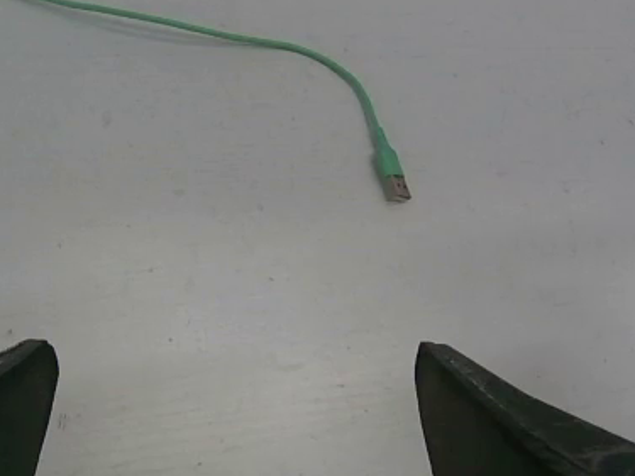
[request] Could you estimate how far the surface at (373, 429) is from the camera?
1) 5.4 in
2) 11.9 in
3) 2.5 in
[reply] 2) 11.9 in
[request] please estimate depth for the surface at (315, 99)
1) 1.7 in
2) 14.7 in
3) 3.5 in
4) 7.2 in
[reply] 2) 14.7 in
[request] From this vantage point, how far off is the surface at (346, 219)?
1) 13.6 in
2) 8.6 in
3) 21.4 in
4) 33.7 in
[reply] 1) 13.6 in
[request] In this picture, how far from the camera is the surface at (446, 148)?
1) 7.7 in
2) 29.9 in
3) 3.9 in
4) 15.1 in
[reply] 4) 15.1 in
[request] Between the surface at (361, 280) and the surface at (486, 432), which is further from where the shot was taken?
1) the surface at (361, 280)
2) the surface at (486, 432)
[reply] 1) the surface at (361, 280)
